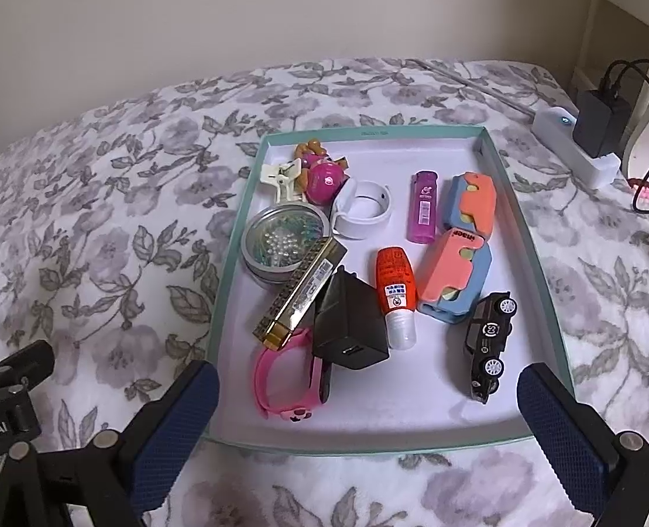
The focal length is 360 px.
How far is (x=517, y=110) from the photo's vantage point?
393 mm

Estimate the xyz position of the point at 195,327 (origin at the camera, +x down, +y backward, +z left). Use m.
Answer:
(0.051, -0.274, 0.104)

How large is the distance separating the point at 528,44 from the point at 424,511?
2.189 feet

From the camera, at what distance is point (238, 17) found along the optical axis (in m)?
0.485

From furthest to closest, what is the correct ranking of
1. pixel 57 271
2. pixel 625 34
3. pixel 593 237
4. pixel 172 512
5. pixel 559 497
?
pixel 625 34 → pixel 57 271 → pixel 593 237 → pixel 172 512 → pixel 559 497

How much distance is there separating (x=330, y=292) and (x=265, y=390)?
80 mm

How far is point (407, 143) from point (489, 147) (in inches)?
3.38

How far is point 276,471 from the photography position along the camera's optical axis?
0.664ft

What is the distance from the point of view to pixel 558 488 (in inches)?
6.33

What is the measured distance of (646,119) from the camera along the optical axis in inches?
10.13

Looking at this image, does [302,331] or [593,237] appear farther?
[593,237]

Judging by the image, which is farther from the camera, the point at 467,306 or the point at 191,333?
the point at 191,333

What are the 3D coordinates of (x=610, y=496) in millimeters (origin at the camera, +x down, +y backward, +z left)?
(50, -46, -58)

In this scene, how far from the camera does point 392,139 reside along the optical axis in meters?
0.352

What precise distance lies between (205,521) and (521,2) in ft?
2.456

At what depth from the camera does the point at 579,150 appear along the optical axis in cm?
29.9

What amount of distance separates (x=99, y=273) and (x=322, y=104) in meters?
0.336

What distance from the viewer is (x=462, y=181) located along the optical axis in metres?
0.295

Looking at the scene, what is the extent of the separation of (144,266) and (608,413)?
41.2 centimetres

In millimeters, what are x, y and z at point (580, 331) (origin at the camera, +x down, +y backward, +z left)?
(53, -220, -192)

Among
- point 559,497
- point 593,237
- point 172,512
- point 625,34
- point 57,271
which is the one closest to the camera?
point 559,497

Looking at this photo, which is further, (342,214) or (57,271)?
(57,271)

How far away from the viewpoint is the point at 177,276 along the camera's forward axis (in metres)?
0.307
